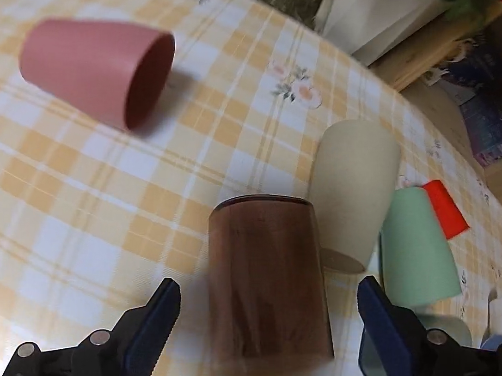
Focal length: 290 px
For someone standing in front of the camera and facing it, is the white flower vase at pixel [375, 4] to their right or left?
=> Left.
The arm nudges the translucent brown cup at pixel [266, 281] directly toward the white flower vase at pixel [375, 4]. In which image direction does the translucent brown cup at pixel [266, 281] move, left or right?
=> Right.
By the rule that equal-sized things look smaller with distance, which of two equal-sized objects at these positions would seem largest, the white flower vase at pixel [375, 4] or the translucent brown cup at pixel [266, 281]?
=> The translucent brown cup.
